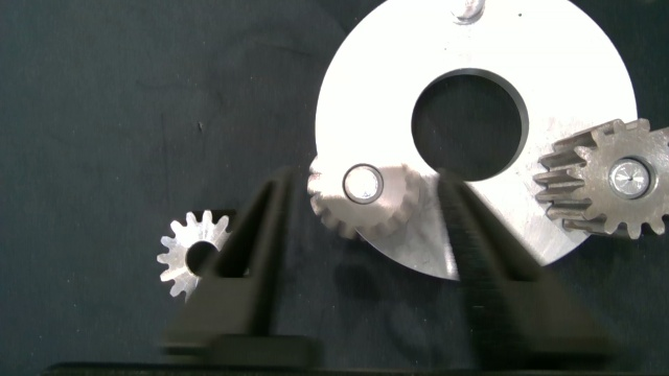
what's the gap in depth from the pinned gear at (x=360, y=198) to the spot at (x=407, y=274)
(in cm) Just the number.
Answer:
3.9
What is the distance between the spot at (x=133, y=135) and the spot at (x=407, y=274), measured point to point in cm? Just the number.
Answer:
15.7
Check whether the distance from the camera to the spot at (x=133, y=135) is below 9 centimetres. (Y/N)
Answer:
N.
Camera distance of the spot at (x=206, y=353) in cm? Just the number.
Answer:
6.4
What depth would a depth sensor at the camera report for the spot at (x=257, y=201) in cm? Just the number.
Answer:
10.3
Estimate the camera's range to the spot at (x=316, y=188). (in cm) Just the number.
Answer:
12.4
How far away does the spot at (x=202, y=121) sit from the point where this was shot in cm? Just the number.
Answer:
17.4
